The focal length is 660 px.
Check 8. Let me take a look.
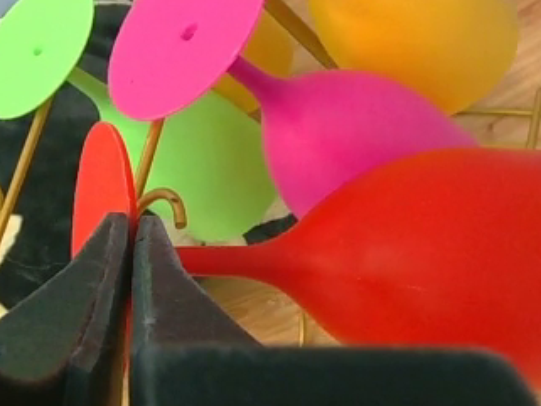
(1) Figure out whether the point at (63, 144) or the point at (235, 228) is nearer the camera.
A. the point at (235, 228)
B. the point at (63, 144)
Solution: A.
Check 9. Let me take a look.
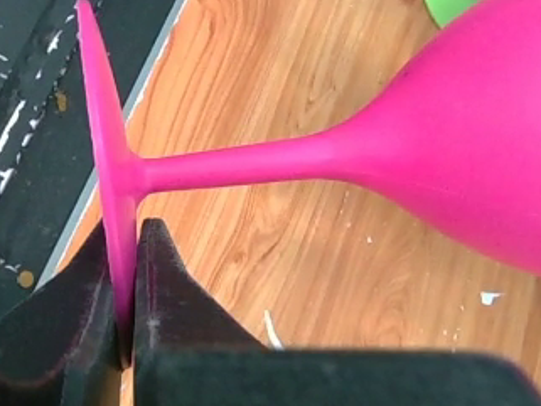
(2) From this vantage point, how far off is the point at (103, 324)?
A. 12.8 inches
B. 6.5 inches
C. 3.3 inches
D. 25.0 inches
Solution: C.
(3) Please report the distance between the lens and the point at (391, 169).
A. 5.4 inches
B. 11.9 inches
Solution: A.
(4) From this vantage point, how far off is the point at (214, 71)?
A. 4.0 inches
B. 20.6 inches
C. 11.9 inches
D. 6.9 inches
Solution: C.
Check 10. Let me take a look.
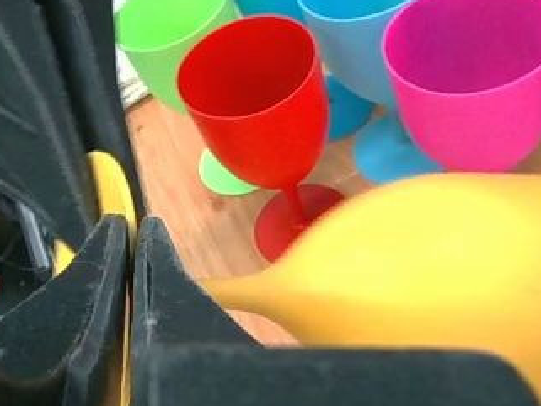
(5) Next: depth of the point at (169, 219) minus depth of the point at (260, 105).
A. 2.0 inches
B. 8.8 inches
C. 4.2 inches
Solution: C.
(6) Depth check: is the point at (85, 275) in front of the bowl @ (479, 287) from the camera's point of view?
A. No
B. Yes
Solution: B.
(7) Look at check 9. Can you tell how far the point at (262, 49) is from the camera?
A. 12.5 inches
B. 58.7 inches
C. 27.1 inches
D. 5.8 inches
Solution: A.
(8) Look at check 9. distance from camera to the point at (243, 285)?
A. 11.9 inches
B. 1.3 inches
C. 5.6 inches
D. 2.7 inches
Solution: A.
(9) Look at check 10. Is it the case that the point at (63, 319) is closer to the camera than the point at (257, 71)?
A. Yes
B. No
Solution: A.
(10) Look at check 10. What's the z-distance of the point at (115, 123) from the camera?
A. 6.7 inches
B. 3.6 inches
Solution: A.
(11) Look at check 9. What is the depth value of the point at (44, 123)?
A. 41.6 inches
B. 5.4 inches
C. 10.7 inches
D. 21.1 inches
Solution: C.
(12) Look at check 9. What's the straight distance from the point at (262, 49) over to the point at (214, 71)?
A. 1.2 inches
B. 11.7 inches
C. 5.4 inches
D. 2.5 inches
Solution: A.
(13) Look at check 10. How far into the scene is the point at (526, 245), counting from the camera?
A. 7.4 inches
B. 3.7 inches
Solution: A.
